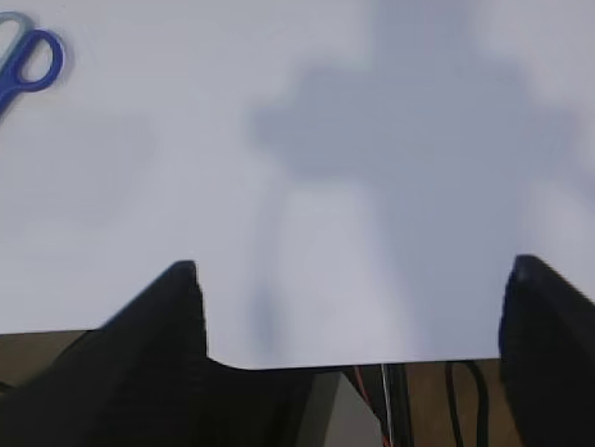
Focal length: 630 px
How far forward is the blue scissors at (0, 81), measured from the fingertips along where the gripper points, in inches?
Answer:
9.1
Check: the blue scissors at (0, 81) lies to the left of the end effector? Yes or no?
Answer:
yes
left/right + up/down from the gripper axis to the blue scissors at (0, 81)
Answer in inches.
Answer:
7.2 left, 1.5 down
